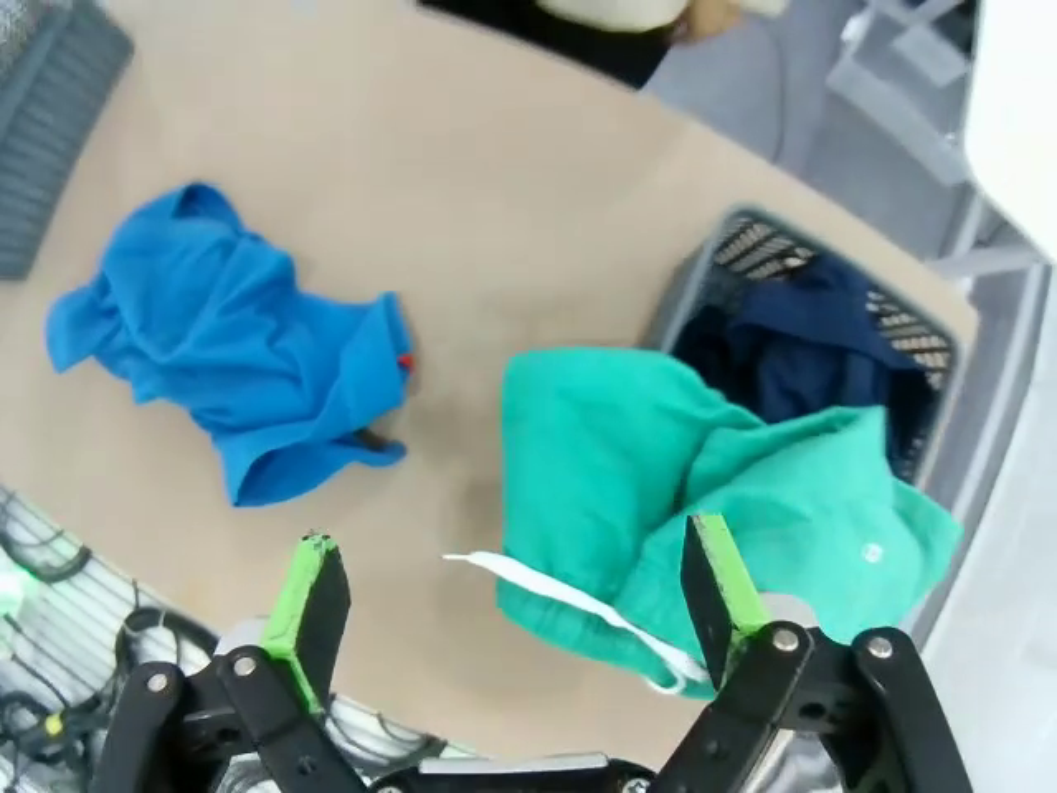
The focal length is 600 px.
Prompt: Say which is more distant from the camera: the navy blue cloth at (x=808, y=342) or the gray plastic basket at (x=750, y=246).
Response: the gray plastic basket

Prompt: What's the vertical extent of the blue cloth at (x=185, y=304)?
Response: about 111 mm

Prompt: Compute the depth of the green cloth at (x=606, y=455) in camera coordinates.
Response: about 343 mm

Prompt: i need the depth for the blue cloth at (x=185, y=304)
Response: about 403 mm

